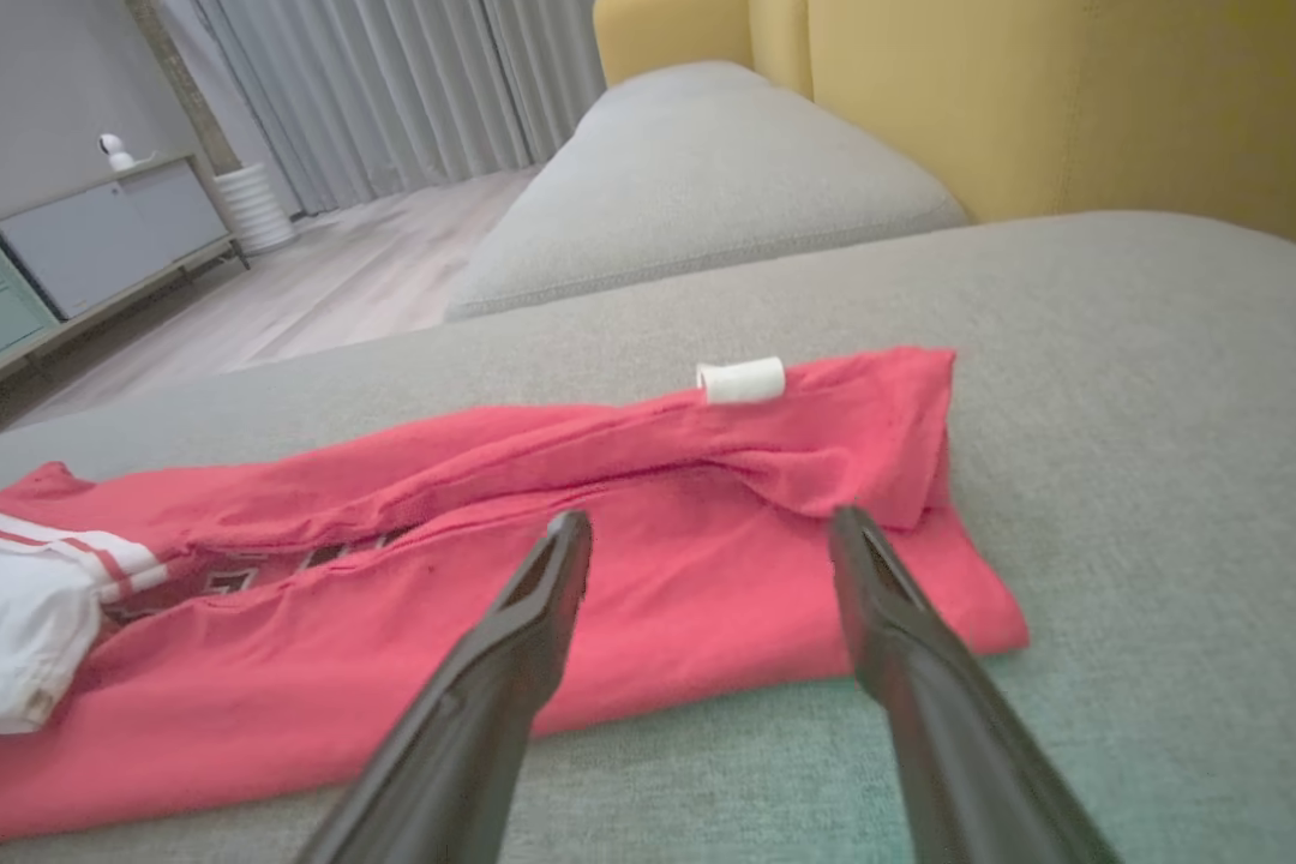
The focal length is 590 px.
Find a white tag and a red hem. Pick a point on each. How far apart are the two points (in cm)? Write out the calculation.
White tag: pixel (743, 381), depth ≈ 18.2 cm
Red hem: pixel (772, 599), depth ≈ 16.3 cm
Offset in the image plane ≈ 6.4 cm
Depth offset = 18.2 - 16.3 = 1.9 cm
Total distance = √(offset in the image plane² + depth offset²) = √(6.4² + 1.9²) = 6.7 cm
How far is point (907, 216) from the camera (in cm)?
55.4
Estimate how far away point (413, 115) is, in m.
3.148
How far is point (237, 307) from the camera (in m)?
2.096
